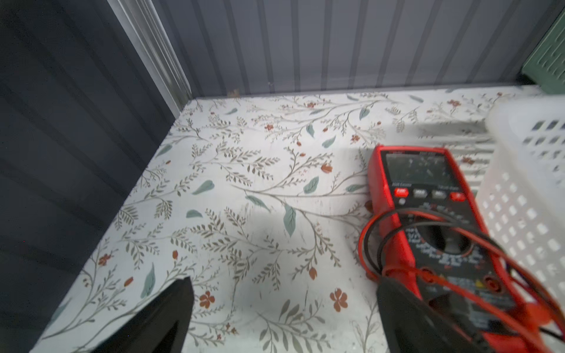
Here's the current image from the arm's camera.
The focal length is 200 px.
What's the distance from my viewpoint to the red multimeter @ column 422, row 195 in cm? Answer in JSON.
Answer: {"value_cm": 18.1}
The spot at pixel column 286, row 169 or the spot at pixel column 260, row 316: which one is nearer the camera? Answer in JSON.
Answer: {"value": "spot at pixel column 260, row 316"}
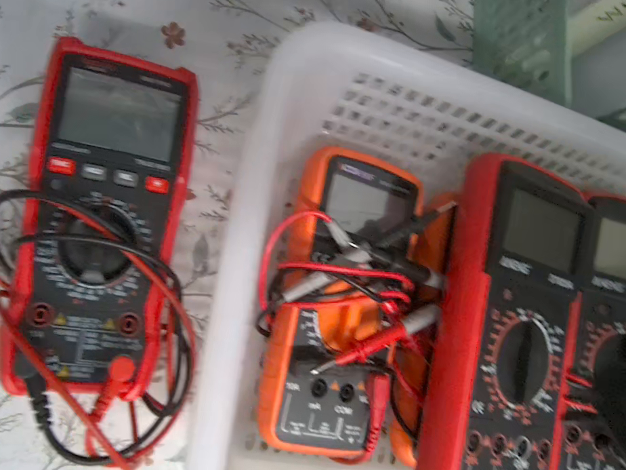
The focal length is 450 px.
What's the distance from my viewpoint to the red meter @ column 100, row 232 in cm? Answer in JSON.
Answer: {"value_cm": 21.7}
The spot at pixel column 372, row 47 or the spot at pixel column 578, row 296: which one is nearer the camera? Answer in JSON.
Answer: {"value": "spot at pixel column 372, row 47"}
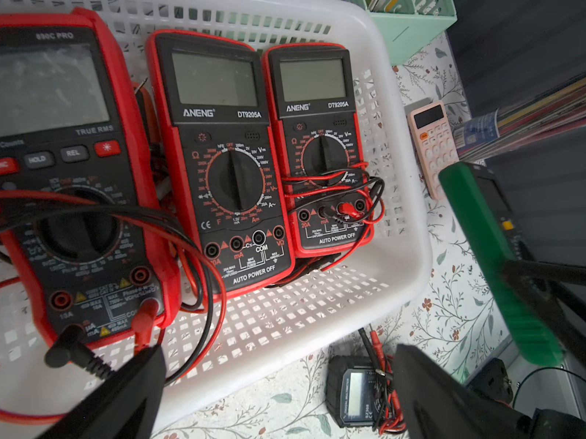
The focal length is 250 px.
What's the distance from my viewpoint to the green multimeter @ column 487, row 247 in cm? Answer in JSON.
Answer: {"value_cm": 22.5}
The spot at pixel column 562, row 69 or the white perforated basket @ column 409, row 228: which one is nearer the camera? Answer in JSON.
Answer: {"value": "white perforated basket @ column 409, row 228"}
